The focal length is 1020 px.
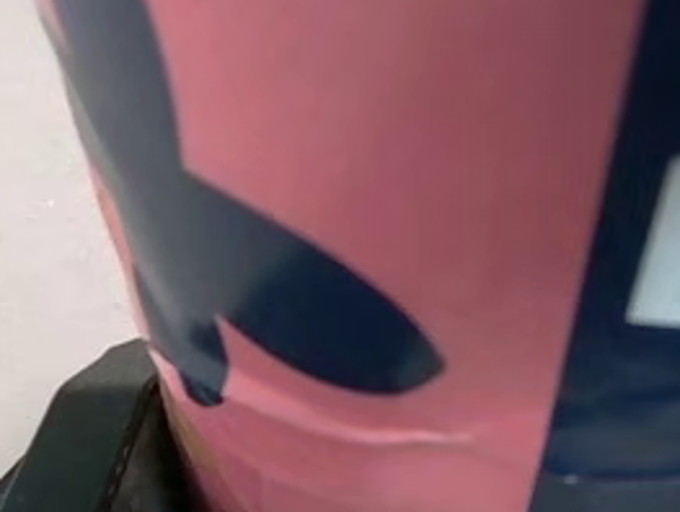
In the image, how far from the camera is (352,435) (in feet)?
0.185

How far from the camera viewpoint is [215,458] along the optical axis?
6.6cm

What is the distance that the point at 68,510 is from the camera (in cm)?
6.6

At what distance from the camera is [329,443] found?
0.188ft

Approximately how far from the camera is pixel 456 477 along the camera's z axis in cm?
5.6

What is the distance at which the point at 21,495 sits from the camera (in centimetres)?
6.8

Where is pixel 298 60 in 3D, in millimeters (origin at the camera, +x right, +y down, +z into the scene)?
(-2, -9, 50)

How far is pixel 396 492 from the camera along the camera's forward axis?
0.057 m

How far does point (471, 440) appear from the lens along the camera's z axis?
54mm

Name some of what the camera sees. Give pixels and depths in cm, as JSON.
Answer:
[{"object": "tube", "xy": [466, 159], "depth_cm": 4.9}]

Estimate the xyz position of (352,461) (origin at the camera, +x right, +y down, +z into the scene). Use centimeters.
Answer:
(0.1, 1.2, 5.7)
